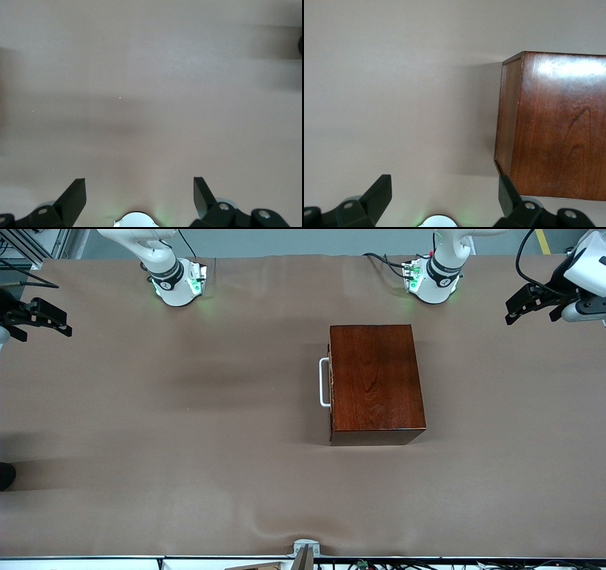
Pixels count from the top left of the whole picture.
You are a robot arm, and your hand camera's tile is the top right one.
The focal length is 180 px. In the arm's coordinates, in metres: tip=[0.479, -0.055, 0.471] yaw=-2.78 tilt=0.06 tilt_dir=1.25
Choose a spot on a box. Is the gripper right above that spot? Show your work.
Box: at (554, 123)
Spot straight below the gripper: (458, 115)
Gap right in the image ≈ 0.225 m
Gap up in the image ≈ 0.007 m (measured parallel to the ground, though from here the point appears below the landing spot)
Image right, in the arm's axes = (cos(yaw), sin(yaw)) = (cos(-2.78), sin(-2.78)) = (-0.935, -0.354)
Image up, in the arm's axes = (-sin(yaw), cos(yaw)) = (0.354, -0.935)
Move = gap right * image right + gap up * image up = 0.225 * (-0.935, -0.354) + 0.007 * (0.354, -0.935) = (-0.208, -0.086) m
Target = tip + move = (0.479, -0.055) + (-0.208, -0.086) = (0.271, -0.141) m
Distance to move = sqrt((-0.208)^2 + (-0.086)^2) = 0.225 m
Lined up (within 0.02 m)? 0.225 >= 0.02, so no
